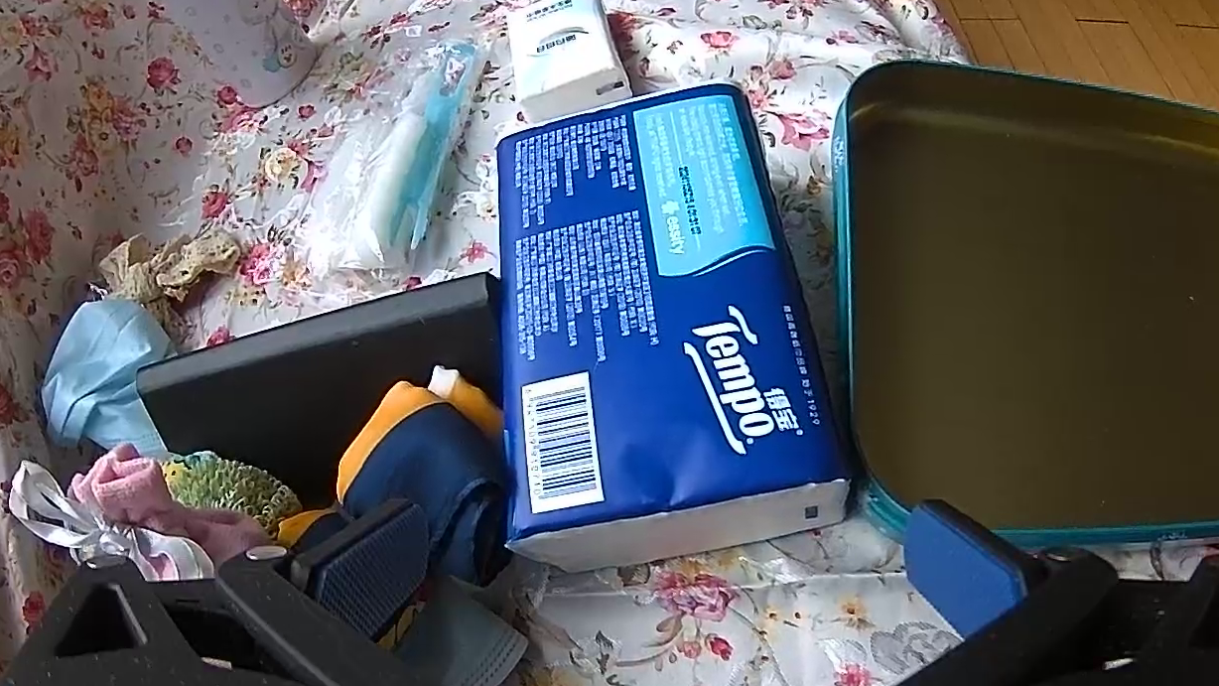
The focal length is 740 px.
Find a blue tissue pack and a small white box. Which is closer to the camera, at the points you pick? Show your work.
Blue tissue pack: pixel (666, 401), depth: about 20.3 cm
Small white box: pixel (562, 48), depth: about 33.5 cm
Comparison: 20.3 < 33.5
Closer to the camera: blue tissue pack
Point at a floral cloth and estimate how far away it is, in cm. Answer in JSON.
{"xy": [49, 119], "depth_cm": 31.3}
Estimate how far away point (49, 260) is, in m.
0.306
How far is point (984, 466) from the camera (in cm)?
24.1
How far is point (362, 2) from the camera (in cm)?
43.6
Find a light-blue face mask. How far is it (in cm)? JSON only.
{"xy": [109, 339], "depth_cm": 29.3}
